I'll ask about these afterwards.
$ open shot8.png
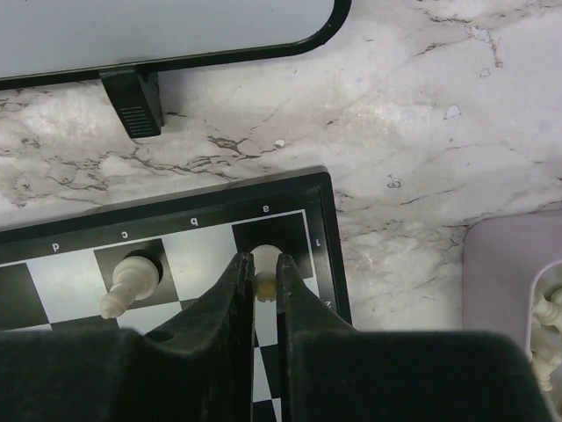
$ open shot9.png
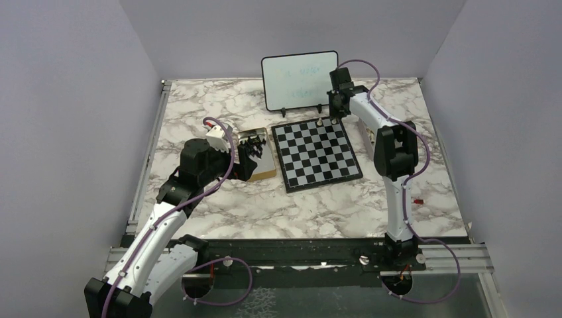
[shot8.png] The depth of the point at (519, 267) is 14.9 centimetres.
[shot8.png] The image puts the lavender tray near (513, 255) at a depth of 15.4 centimetres.
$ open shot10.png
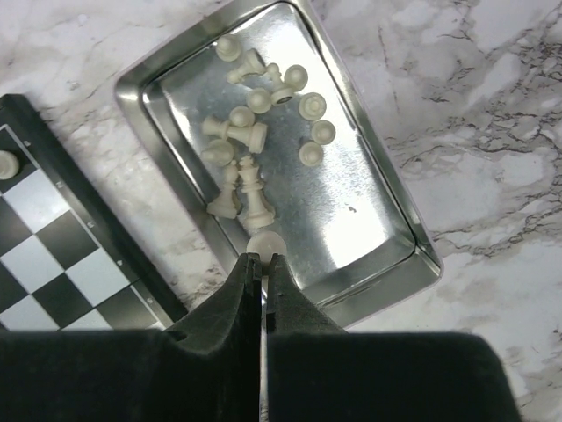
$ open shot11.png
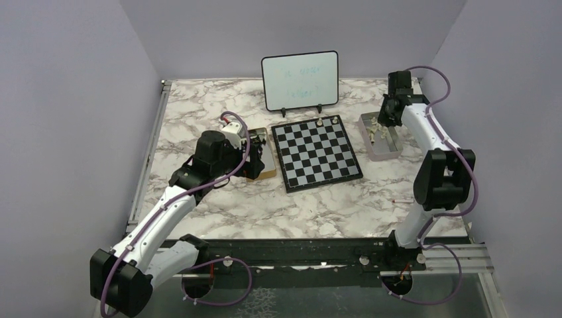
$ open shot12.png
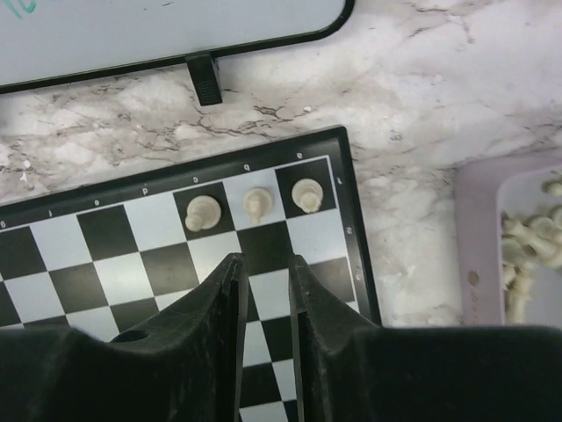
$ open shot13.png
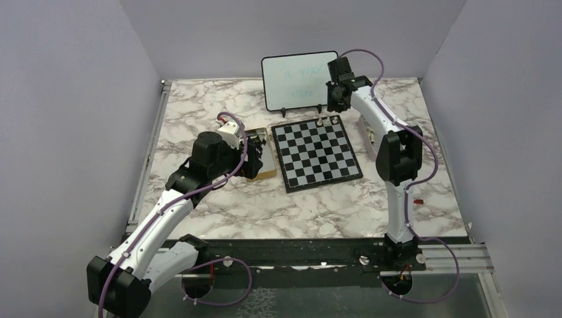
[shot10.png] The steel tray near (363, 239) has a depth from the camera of 26.8 centimetres.
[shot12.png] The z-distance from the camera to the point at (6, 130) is 24.0 centimetres.
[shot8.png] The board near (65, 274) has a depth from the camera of 17.2 centimetres.
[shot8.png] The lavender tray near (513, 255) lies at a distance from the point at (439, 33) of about 9.9 centimetres.
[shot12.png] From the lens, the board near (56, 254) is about 24.1 centimetres away.
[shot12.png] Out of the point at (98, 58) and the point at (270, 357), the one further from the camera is the point at (270, 357).
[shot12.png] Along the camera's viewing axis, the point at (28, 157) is 24.4 centimetres out.
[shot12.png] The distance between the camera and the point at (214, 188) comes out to 22.9 centimetres.
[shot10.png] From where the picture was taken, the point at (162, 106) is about 24.8 centimetres away.
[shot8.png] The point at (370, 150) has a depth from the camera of 17.7 centimetres.
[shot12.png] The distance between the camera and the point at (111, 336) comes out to 25.5 centimetres.
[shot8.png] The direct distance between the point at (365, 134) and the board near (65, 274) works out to 15.1 centimetres.
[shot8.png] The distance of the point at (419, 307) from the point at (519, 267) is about 6.2 centimetres.
